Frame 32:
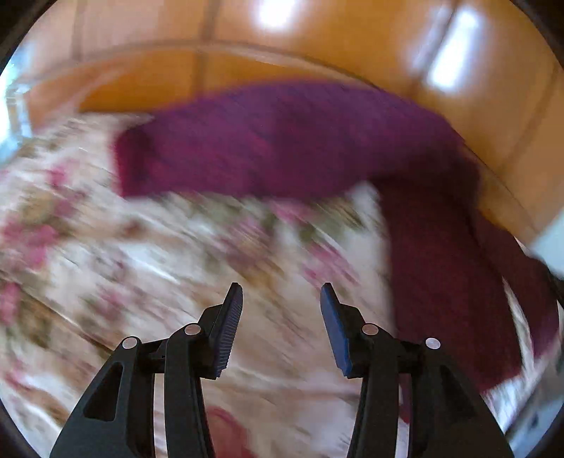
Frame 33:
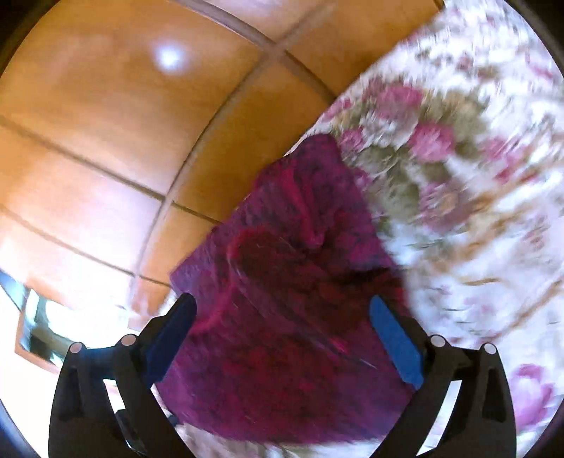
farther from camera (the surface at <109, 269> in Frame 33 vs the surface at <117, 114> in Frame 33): The surface at <109, 269> in Frame 33.
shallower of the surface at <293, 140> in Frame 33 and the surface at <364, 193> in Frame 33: The surface at <364, 193> in Frame 33.
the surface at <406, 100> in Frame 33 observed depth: 19.8 centimeters.
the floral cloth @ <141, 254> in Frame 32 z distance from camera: 18.1 centimeters.
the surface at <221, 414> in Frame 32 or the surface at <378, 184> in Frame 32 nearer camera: The surface at <221, 414> in Frame 32.
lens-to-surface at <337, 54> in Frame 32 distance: 26.4 centimeters.
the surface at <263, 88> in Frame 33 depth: 31.4 centimeters.
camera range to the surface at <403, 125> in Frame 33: 19.6 centimeters.
